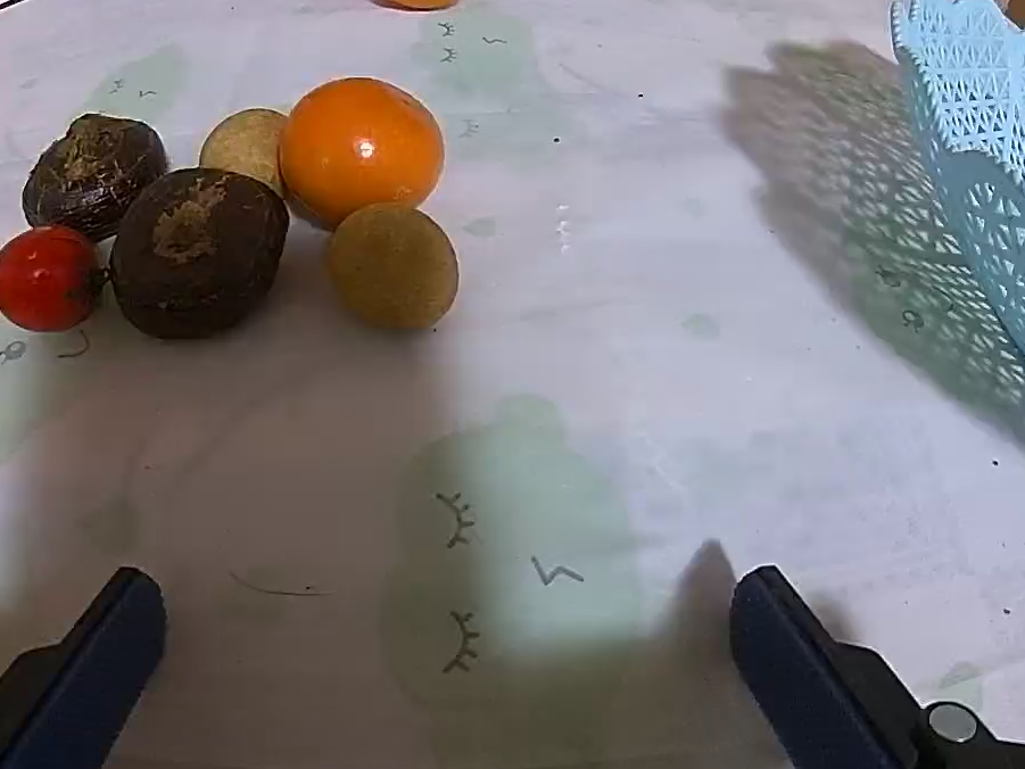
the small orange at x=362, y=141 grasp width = 3.6 centimetres.
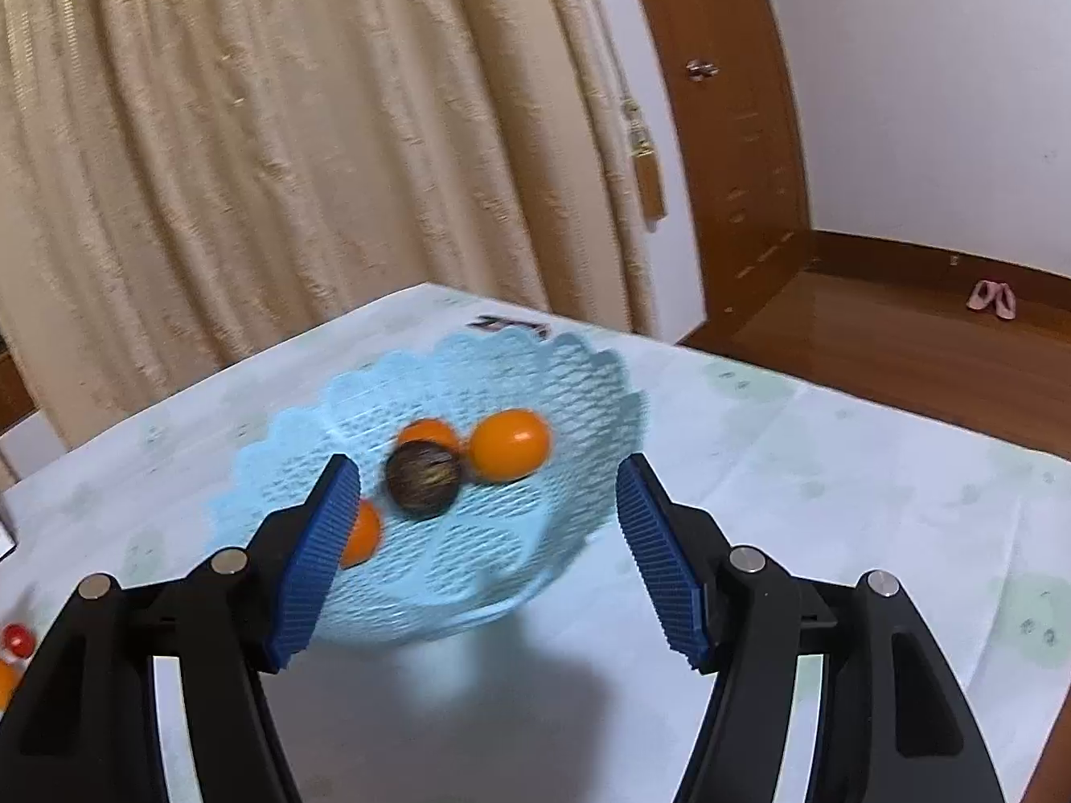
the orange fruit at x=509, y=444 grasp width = 4.2 centimetres.
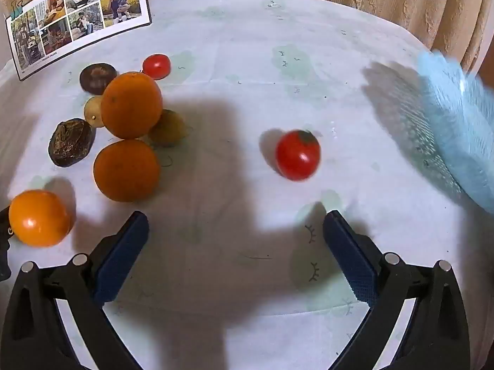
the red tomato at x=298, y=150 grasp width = 2.5 centimetres.
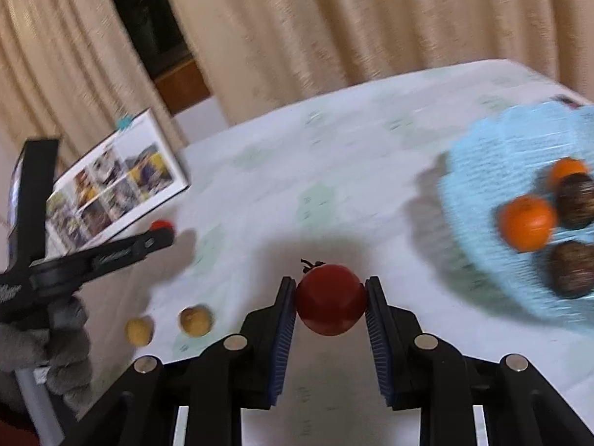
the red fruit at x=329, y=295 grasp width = 2.6 centimetres.
